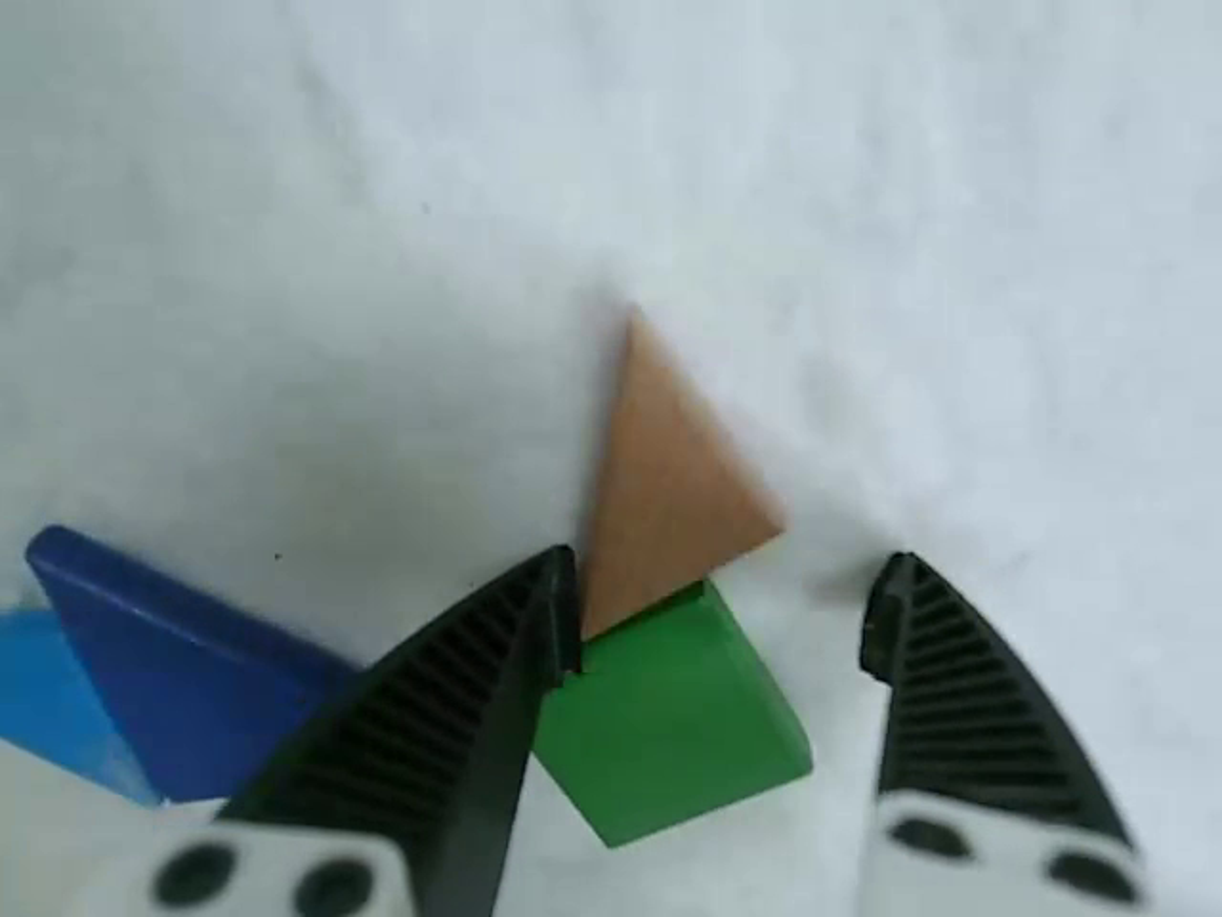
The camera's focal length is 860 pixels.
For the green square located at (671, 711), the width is 36 millimetres.
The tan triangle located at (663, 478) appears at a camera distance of 112 millimetres.
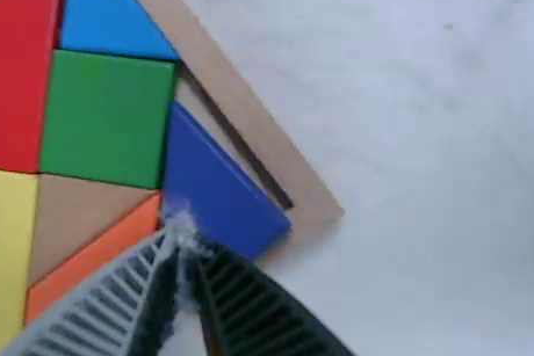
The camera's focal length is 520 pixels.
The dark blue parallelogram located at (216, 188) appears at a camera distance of 143 millimetres.
